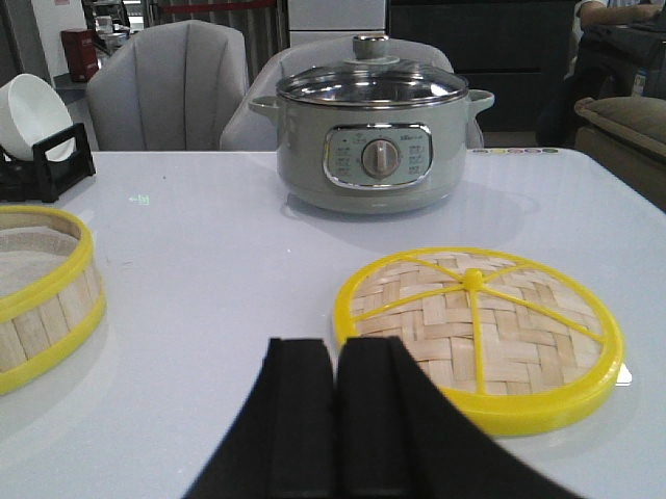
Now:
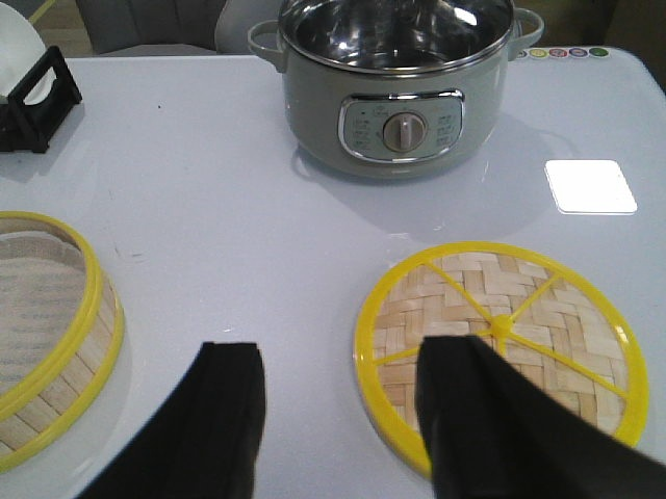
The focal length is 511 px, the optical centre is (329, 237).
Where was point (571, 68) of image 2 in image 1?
[527, 159]
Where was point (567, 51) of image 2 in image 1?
[523, 150]
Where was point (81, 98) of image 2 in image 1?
[94, 171]
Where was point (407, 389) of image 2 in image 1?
[383, 333]
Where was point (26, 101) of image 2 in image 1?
[47, 155]
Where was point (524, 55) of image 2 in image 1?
[486, 152]
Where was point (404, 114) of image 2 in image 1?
[379, 141]
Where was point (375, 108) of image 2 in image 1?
[354, 136]
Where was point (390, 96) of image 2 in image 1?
[368, 125]
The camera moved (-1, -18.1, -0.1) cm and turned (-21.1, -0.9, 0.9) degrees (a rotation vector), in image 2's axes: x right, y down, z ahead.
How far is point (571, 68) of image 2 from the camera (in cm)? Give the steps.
Match in image 1: (527, 159)
Lens distortion: small
Corrected for the turn = (527, 159) rotated by (21.1, 0.9, -0.9) degrees = (562, -61)
Parallax in y = -61 - 68 = -129 px
Pixels from centre = -61 - 237 = -298 px
Depth = (focal length * move down - pixels from centre * move ahead) / parallax = (511 * (-18.1) - (-298) * (-0.1)) / (-129) = (-9249.1 - 29.8) / (-129) = -9278.9 / (-129) = 71.9 cm
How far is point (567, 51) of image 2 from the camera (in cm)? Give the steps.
Match in image 1: (523, 150)
Lens distortion: small
Corrected for the turn = (523, 150) rotated by (21.1, 0.9, -0.9) degrees = (559, -72)
Parallax in y = -72 - 51 = -123 px
Pixels from centre = -72 - 237 = -309 px
Depth = (focal length * move down - pixels from centre * move ahead) / parallax = (511 * (-18.1) - (-309) * (-0.1)) / (-123) = (-9249.1 - 30.9) / (-123) = -9280 / (-123) = 75.4 cm
